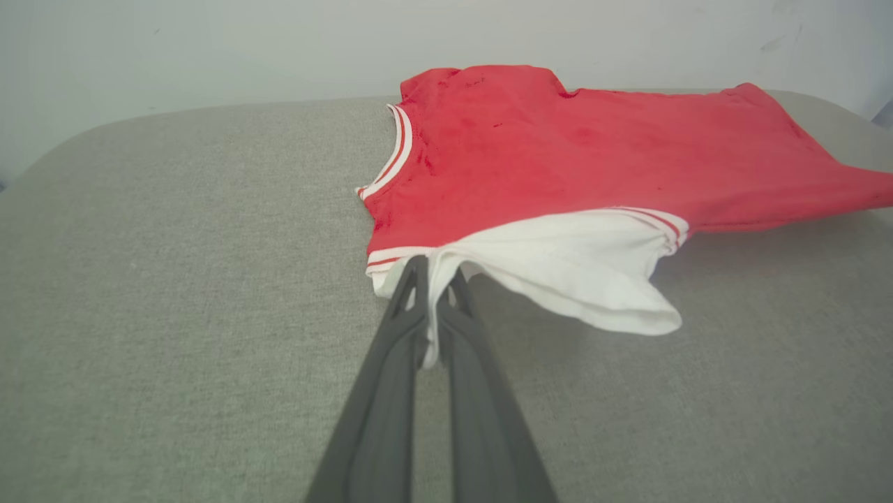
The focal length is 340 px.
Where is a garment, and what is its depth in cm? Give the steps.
Location: (547, 184)
Endpoints: (371, 183), (814, 218)
Size in the image = √((814 - 371)² + (218 - 183)²) = 444 px
Physical size ≈ 34.4 cm
Depth = focal length · physical size / size in the image = 340 · 34.4 / 444 = 26.3 cm
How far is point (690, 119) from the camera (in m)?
0.354
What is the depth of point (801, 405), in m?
0.183
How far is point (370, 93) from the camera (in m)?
0.572
